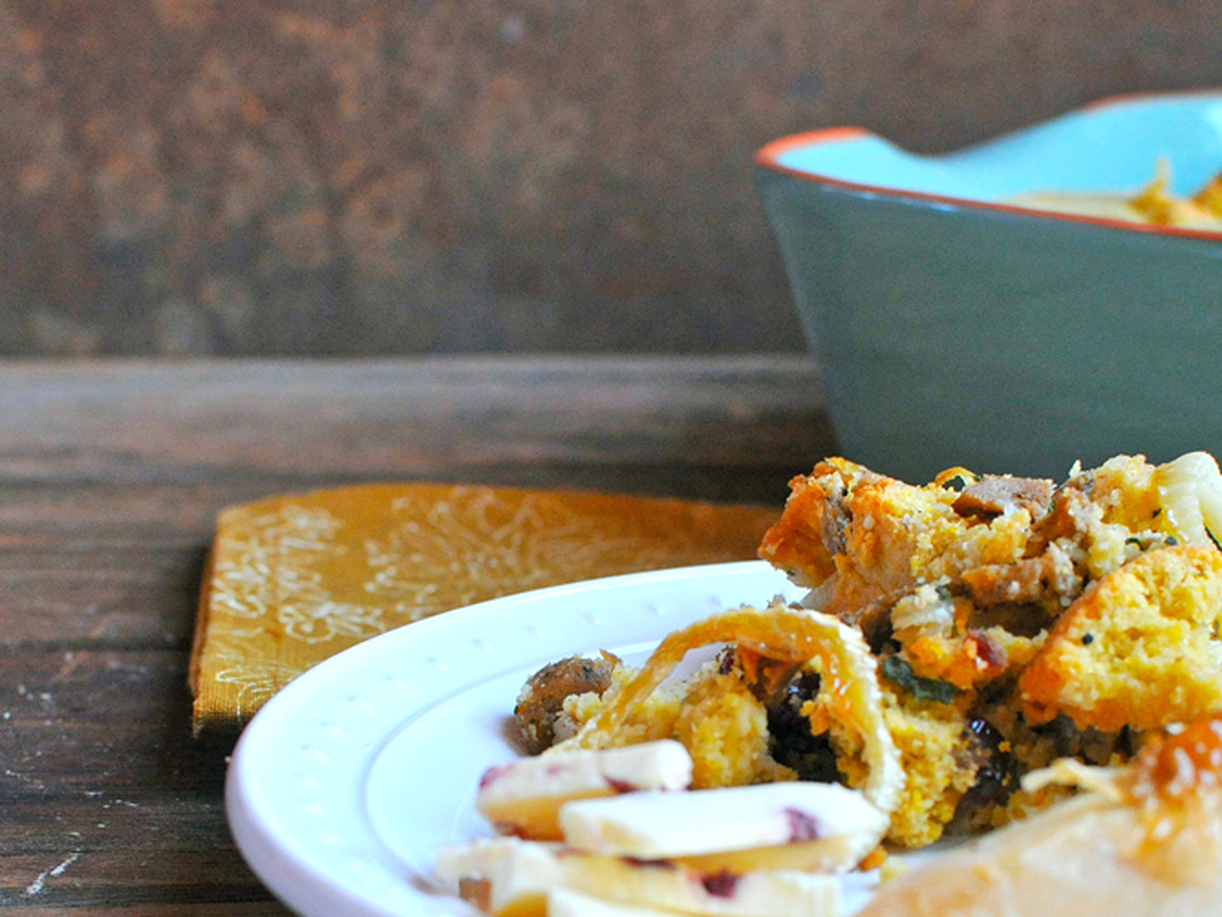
**Question:** Tell which is farther away: the cornbread stuffing seen at 961,641 or the gold patterned napkin.
**Answer:** the gold patterned napkin

